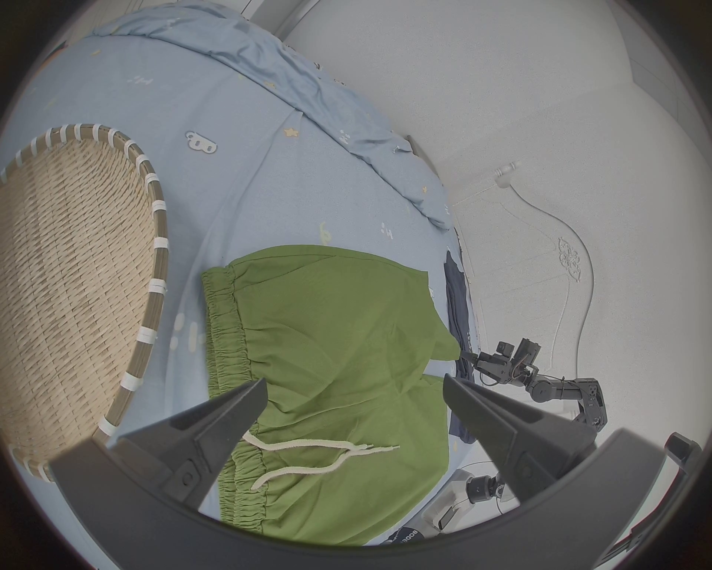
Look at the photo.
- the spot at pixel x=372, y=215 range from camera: 434 mm.
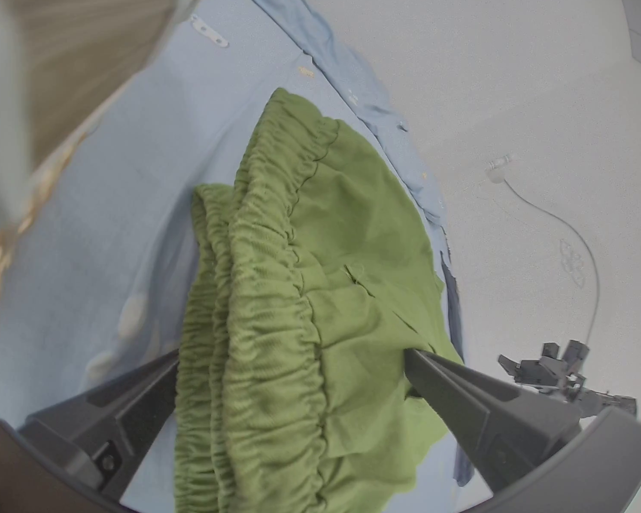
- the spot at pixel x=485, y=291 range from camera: 874 mm.
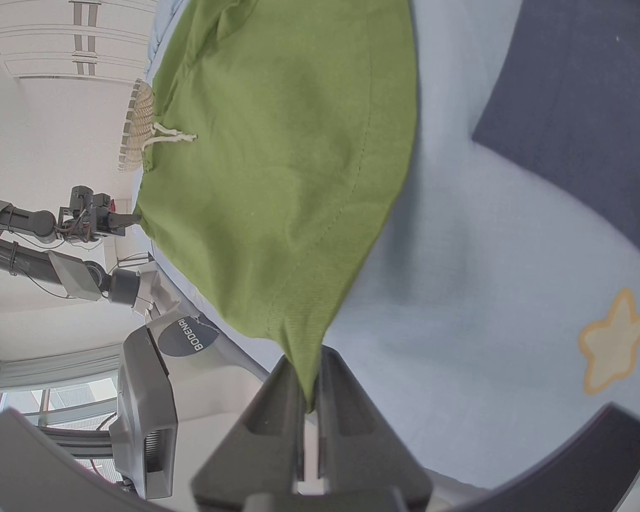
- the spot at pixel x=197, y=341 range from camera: 210 mm.
